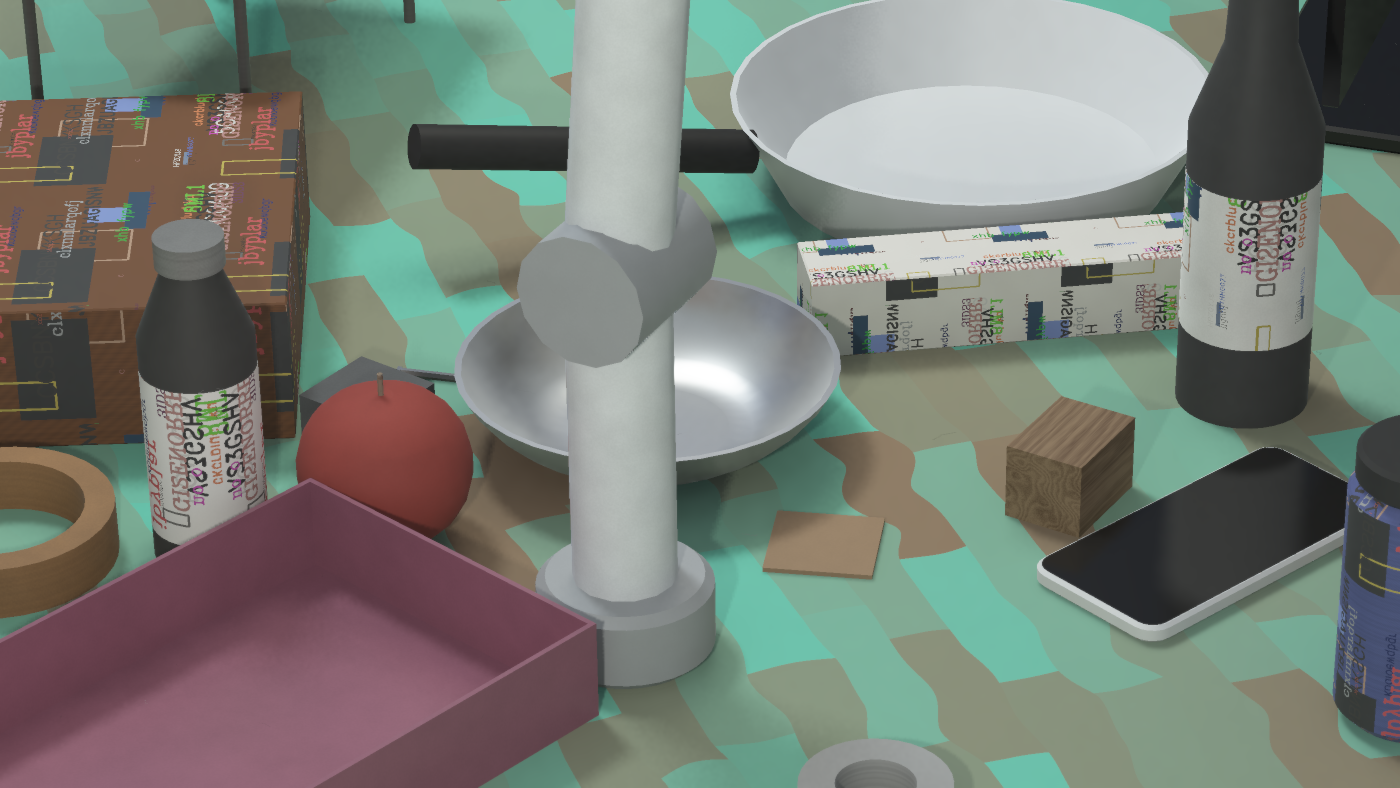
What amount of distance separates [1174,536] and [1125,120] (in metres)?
0.404

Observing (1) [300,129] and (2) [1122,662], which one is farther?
(1) [300,129]

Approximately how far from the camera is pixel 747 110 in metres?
2.163

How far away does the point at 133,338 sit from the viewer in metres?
1.932

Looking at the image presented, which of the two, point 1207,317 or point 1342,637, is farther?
point 1207,317

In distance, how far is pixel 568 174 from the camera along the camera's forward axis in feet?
5.572

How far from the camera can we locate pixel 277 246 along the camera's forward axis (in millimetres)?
1973

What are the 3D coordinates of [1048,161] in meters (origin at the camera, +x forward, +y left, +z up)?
(2.180, -0.174, 0.116)

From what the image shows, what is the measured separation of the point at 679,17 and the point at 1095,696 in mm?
338

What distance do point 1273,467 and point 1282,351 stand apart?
5.9 cm

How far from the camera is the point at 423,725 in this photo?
168.6 centimetres

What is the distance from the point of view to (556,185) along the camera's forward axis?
7.130ft

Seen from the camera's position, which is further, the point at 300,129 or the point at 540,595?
the point at 300,129

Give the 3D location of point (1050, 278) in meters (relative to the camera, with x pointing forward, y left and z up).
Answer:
(2.015, -0.162, 0.053)

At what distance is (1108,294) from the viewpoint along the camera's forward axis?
79.66 inches

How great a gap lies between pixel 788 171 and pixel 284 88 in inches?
12.49

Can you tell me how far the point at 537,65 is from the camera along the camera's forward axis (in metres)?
2.293
